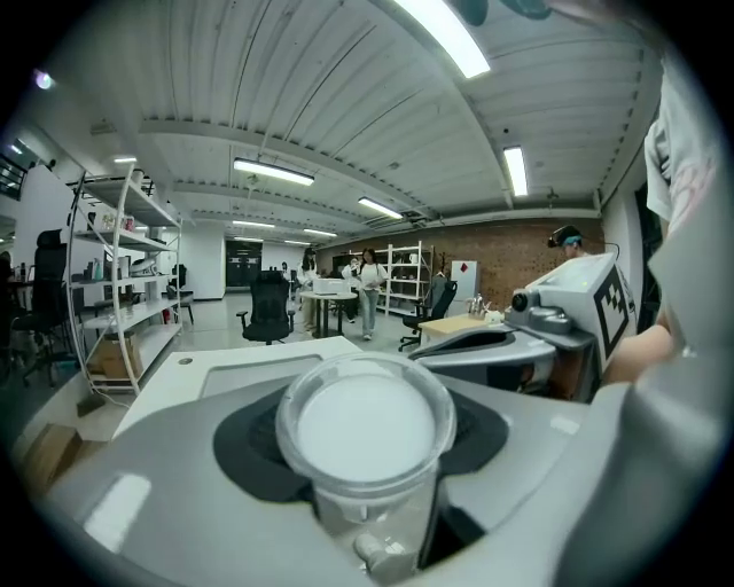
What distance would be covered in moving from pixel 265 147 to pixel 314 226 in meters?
3.341

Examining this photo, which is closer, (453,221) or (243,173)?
(243,173)

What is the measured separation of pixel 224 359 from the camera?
1.432 feet

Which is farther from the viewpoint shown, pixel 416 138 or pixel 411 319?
pixel 411 319

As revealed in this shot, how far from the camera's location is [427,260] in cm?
369.6

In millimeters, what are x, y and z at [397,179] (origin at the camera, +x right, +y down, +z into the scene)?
(483, -1723, 2345)

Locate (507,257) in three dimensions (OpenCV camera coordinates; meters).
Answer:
(2.515, -0.615, 2.534)

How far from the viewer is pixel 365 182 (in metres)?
2.222

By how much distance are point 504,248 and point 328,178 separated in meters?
3.230

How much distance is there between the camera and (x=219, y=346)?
1680 mm

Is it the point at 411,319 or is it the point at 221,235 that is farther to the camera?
the point at 221,235

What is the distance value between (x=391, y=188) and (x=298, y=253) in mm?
3503

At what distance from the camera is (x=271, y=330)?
147.9 centimetres

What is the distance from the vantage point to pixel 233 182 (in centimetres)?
223.6

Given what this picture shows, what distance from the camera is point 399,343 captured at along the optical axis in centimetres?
234.5

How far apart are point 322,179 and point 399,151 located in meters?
1.314

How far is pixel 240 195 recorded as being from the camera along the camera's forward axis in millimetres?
2504

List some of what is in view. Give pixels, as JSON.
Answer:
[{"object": "cup", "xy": [365, 431]}]
